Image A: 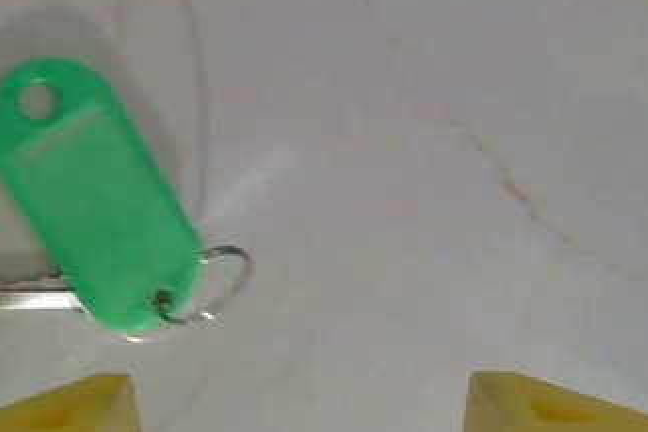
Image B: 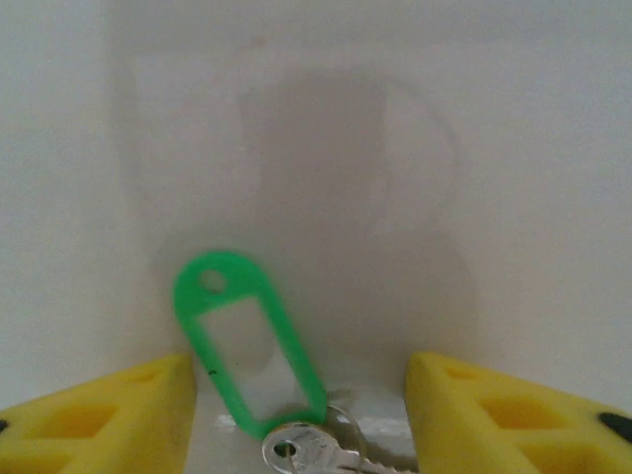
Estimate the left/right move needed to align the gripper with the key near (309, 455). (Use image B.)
0.2 centimeters to the right
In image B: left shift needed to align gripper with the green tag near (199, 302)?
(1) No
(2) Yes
2
